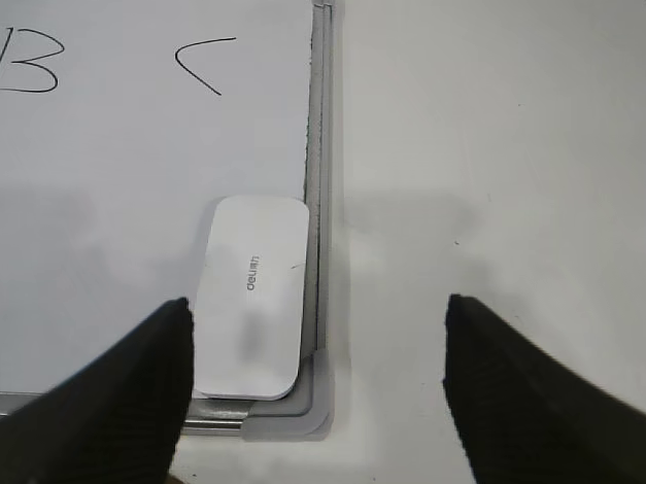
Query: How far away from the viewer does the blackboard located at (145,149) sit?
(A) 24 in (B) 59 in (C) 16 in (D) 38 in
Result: C
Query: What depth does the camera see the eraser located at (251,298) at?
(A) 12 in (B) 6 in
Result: A
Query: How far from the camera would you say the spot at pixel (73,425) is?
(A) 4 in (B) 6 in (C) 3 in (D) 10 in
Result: C
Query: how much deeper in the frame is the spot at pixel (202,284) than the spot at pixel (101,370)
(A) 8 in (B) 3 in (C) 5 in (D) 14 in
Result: A
